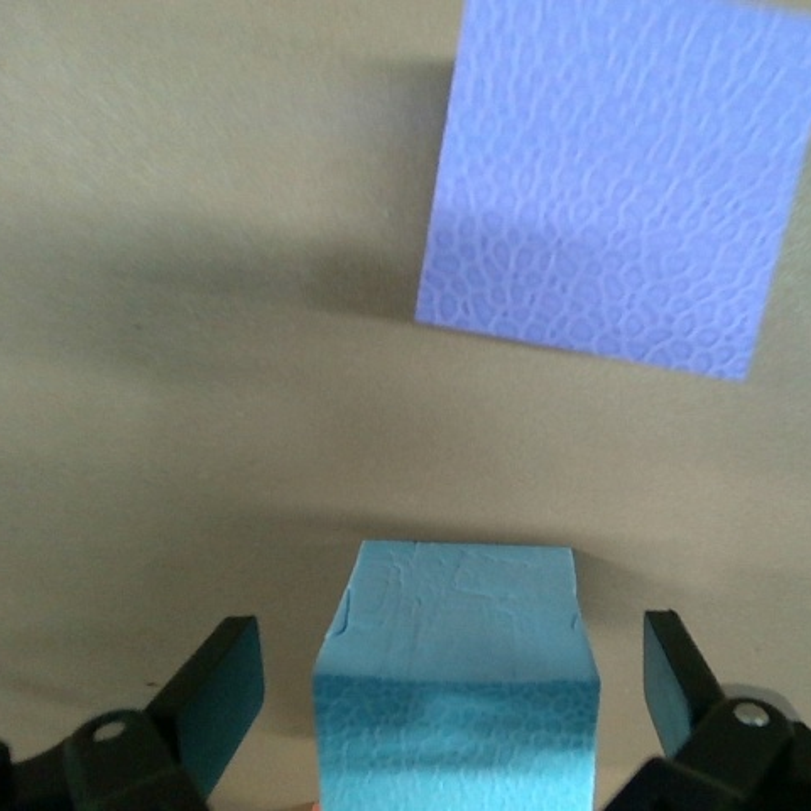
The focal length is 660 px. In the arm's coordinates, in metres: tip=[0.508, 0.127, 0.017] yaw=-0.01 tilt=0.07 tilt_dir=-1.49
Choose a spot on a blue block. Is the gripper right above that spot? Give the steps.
Blue block: at (457, 691)
Spot straight below the gripper: (456, 646)
Error right in the image ≈ 0.002 m
Error up in the image ≈ 0.010 m (measured parallel to the ground, though from here the point appears below the landing spot)
Image right, in the arm's axes = (cos(yaw), sin(yaw)) = (cos(-0.01), sin(-0.01)) = (1.000, -0.010)
Image up, in the arm's axes = (-sin(yaw), cos(yaw)) = (0.010, 1.000)
Move = error right · image right + error up · image up = 0.002 · (1.000, -0.010) + 0.010 · (0.010, 1.000) = (0.002, 0.010) m
New position = tip + move = (0.508, 0.127) + (0.002, 0.010) = (0.510, 0.137) m
Length of the move = √(0.002² + 0.010²) = 0.010 m
Lined up (within 0.02 m)? 0.010 < 0.02, so yes
